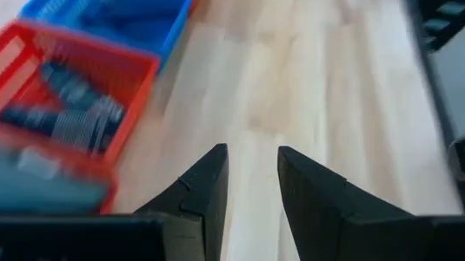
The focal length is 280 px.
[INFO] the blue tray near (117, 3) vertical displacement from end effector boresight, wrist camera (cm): 5.9 up
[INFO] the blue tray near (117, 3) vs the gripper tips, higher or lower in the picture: higher
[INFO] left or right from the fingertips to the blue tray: left
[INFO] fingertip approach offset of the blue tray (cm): 29.1
